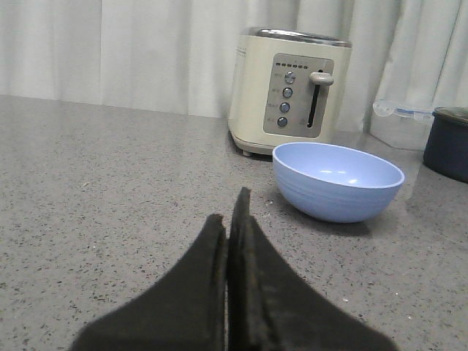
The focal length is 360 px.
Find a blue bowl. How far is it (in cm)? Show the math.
Position in the image: (340, 184)
Opposite edges: (273, 168), (393, 198)
Span in pixels = sqrt((393 - 273)^2 + (198 - 168)^2) = 124 px
Actual span ≈ 11.4 cm
Distance = focal length * actual span / span in pixels = 360 * 11.4 / 124 = 33.1 cm
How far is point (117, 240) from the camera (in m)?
0.294
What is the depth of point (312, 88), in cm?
48.9
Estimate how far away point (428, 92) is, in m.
0.798
